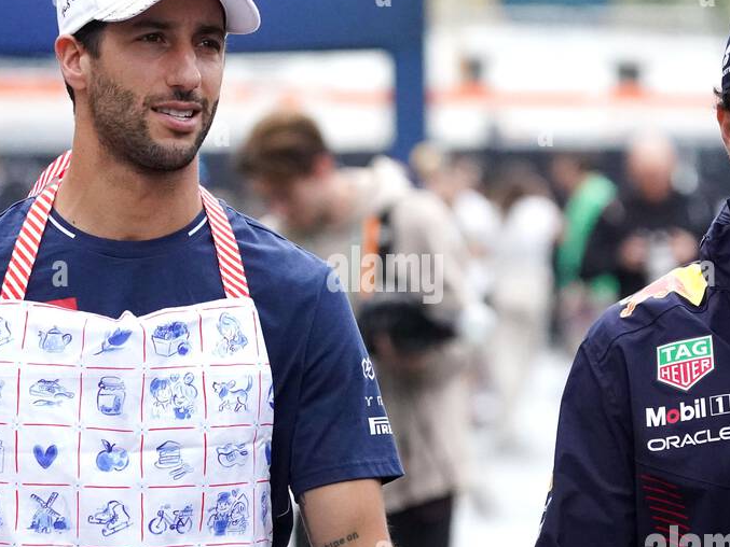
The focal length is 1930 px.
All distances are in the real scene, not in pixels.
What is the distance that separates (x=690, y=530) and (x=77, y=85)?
3.59 ft

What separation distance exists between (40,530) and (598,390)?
2.66 feet

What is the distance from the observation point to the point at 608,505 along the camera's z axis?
107 inches

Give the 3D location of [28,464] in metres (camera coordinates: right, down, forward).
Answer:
(-0.47, 0.27, 2.70)

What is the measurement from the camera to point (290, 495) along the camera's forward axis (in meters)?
2.97

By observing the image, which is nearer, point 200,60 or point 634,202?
point 200,60

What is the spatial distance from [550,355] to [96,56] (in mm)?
20049

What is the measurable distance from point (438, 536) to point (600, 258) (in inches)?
285

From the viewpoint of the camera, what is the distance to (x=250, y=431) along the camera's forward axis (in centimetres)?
274

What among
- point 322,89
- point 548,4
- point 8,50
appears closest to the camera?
point 8,50

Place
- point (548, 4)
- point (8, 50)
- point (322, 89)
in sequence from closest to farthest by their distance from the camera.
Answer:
point (8, 50) → point (322, 89) → point (548, 4)

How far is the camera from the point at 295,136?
590cm

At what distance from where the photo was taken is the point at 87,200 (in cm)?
282

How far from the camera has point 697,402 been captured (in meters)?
2.67

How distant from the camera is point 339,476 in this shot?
9.08 feet

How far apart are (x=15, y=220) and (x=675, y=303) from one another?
3.20 ft

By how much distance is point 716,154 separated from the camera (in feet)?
41.4

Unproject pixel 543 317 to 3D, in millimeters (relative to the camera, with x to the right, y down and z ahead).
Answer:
(1501, 366, 16200)

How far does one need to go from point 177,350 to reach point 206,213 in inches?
9.4

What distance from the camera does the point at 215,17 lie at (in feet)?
9.23

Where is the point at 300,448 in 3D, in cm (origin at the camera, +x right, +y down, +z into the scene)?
(-9, 25, 279)

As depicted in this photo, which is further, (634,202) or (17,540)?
(634,202)
